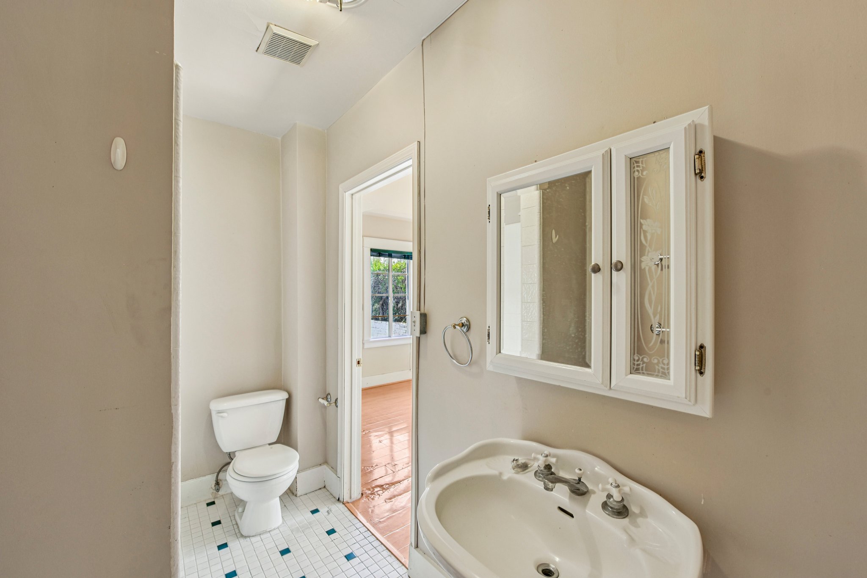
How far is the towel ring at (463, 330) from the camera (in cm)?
134.1
